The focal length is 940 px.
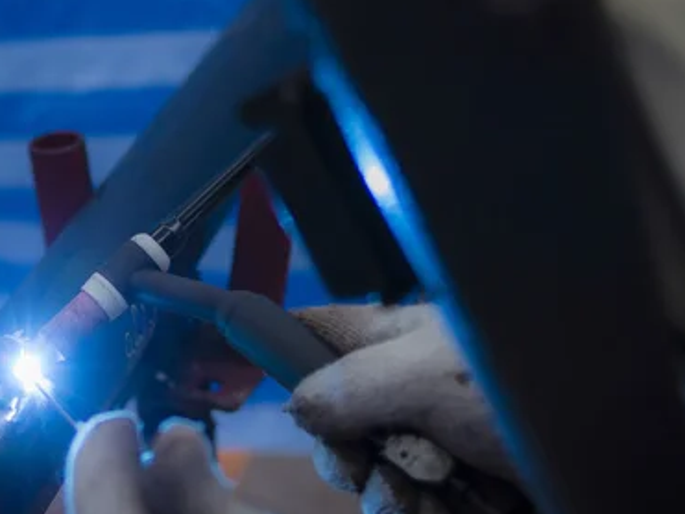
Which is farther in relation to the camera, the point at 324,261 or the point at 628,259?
the point at 324,261

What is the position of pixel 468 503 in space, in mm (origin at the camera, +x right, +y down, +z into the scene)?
(55, 107, 410)

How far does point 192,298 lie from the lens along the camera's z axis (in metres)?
0.51

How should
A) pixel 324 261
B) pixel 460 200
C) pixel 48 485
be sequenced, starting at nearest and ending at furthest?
pixel 460 200 → pixel 324 261 → pixel 48 485

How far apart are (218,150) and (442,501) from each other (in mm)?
428

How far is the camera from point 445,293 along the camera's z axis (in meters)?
0.28

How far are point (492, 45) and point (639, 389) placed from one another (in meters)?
0.11

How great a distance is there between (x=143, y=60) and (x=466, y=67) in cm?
96

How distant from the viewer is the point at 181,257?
2.28 ft

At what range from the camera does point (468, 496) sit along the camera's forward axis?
41cm

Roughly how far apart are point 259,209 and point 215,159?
11 centimetres

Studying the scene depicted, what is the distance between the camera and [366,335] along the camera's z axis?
1.70ft

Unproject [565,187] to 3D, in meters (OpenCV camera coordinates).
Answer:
(0.06, -0.02, 0.26)

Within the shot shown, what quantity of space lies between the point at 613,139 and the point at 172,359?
1.71ft

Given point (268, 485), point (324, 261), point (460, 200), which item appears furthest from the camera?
point (268, 485)

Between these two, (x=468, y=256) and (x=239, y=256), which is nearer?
(x=468, y=256)

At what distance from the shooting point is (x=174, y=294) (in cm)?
52

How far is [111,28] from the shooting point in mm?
1140

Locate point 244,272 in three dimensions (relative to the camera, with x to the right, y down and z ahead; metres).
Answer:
(-0.09, 0.01, 0.87)

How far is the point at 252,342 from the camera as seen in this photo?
18.9 inches

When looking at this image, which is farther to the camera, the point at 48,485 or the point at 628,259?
the point at 48,485

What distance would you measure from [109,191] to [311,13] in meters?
0.58

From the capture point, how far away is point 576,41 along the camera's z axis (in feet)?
0.81
